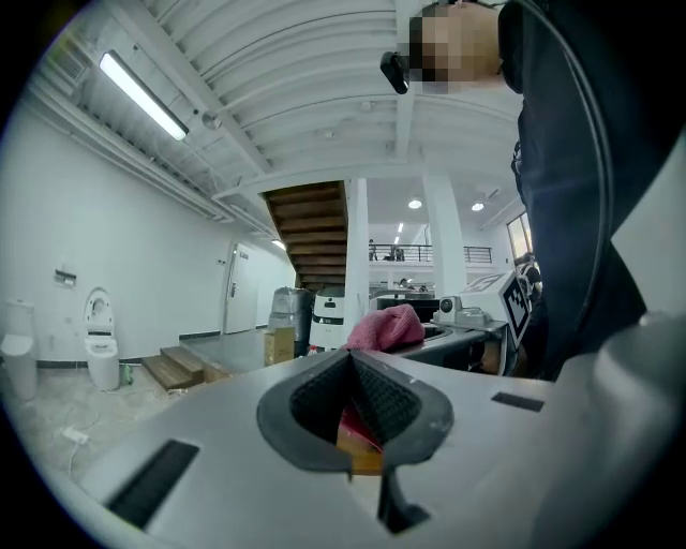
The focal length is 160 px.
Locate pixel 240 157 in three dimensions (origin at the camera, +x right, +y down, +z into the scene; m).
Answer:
(-1.386, -1.491, 1.631)

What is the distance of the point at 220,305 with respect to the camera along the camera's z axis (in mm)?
2802

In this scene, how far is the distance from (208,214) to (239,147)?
1778mm

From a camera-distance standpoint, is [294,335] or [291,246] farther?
[291,246]

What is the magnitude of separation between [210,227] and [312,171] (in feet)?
7.82

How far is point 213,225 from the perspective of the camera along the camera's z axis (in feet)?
8.50

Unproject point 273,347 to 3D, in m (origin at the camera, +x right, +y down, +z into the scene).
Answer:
(-0.943, 1.005, 1.879)

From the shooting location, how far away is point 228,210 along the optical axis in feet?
8.04

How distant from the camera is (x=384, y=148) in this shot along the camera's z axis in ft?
5.24

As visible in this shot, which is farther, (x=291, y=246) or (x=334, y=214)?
(x=291, y=246)

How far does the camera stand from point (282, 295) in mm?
2567

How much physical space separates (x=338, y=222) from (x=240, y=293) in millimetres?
2796

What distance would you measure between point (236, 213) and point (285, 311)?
6.493 ft

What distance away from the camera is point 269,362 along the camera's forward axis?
74.08 inches

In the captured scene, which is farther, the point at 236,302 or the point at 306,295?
the point at 236,302

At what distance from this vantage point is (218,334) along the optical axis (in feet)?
8.78

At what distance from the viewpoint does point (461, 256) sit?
1.24 metres

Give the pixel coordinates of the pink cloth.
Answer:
(387, 326)
